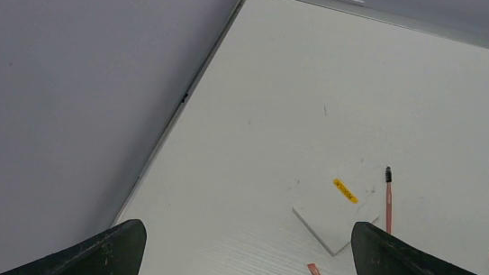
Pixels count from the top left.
> When adding a border on one side to centre the white card at 342,215, which side is left without a border, left or right?
left
> Should a centred tool travel towards or away from the left side of the frame to grab the white card at 342,215?
away from
